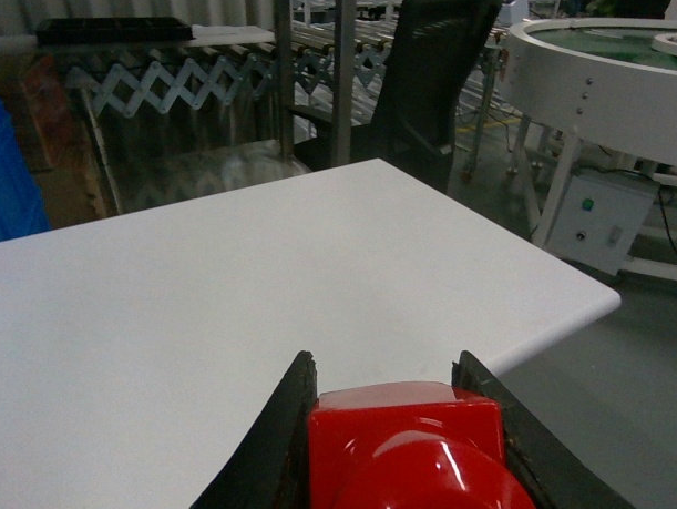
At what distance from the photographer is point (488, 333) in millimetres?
469

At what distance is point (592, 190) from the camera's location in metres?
1.495

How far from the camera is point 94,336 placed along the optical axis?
0.449 meters

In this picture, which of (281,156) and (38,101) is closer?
(38,101)

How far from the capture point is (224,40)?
1669 mm

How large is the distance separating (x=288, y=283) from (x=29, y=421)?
279mm

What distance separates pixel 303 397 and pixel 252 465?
1.7 centimetres

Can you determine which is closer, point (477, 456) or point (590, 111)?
point (477, 456)

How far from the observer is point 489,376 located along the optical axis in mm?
87

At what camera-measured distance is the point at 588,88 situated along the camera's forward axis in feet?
4.494

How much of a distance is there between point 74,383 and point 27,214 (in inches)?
23.60

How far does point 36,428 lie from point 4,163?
0.621 metres

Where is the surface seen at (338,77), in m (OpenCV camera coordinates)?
(-0.001, -0.438, 1.104)

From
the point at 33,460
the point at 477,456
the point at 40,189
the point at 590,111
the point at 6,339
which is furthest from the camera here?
the point at 590,111

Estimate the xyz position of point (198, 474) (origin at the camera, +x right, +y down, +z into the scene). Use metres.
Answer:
(-0.105, 0.165, 0.331)

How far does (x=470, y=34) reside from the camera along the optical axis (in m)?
1.295

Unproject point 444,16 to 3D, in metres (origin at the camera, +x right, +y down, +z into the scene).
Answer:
(0.277, -0.622, 1.166)

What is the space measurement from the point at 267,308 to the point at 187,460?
186mm

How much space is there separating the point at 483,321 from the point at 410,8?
0.895 metres

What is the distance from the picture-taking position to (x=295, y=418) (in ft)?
0.245

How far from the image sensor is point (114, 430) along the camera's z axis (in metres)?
0.361

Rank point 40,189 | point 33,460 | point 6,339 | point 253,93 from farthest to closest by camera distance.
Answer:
point 253,93 > point 40,189 > point 6,339 > point 33,460

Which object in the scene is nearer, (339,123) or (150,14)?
(339,123)
